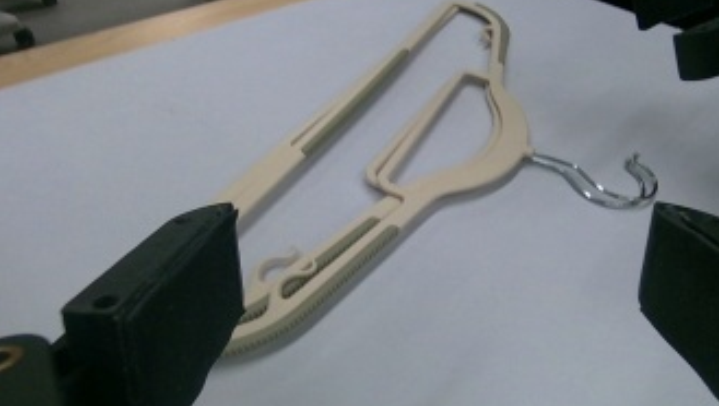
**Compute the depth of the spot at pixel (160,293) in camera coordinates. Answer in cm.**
6.9

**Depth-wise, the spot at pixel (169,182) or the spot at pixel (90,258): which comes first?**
spot at pixel (90,258)

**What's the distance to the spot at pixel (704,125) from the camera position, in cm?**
32.8

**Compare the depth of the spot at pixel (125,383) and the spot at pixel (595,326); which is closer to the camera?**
spot at pixel (125,383)

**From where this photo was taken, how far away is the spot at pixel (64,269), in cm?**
23.2

